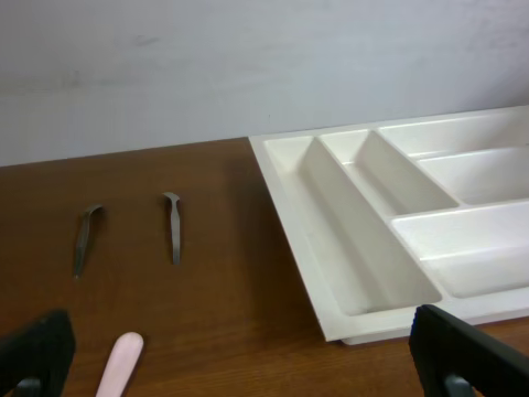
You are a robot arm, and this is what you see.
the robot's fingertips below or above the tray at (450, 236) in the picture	Below.
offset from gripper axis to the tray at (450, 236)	Right by 195 mm / down by 108 mm.
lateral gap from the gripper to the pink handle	Left by 90 mm.
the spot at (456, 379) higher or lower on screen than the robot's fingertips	Lower.
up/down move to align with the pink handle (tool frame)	Down by 152 mm.
